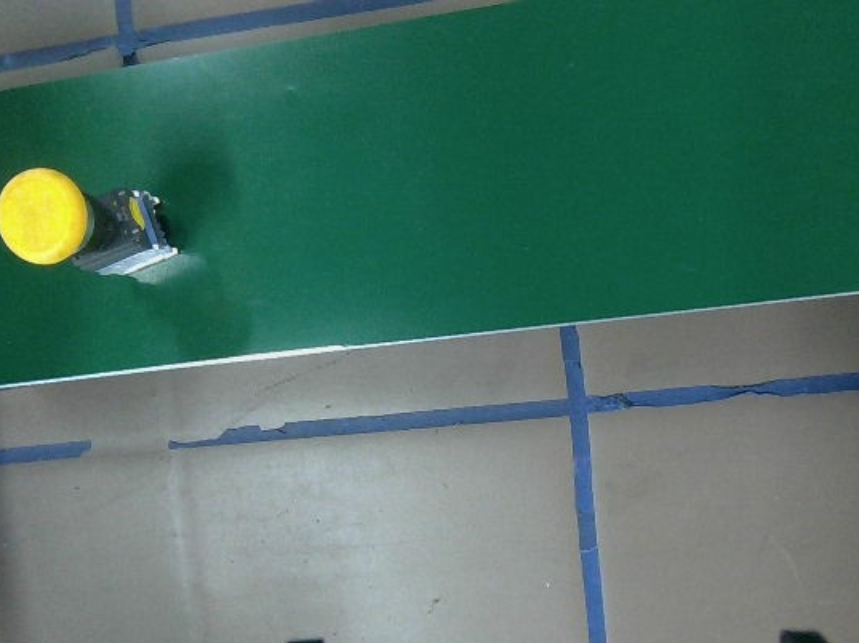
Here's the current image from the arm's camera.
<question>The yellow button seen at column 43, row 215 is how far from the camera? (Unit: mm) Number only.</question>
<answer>300</answer>
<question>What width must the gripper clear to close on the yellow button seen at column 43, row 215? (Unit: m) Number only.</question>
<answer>0.037</answer>
